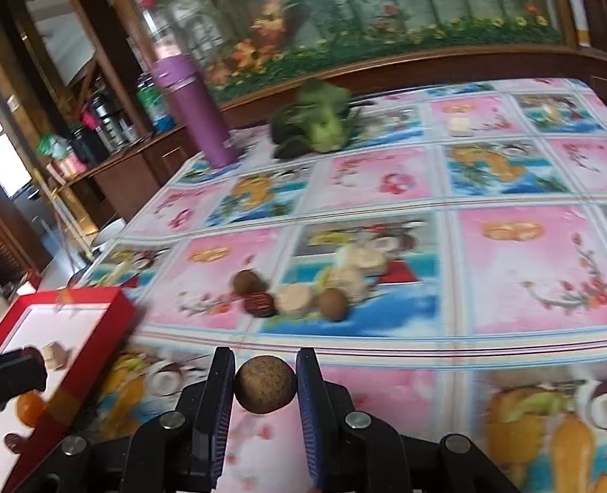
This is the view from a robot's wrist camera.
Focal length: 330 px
distance camera to the round brown longan at [266, 385] (inches): 4
closer to camera (point [231, 115] vs point [280, 141]): point [280, 141]
camera-to-point [390, 46] distance (inches): 43
depth at point [203, 30] (inches): 47
measured depth of point [512, 381] (inches): 6
point-to-point distance point [390, 46]–the round brown longan at [266, 385] (inches): 53
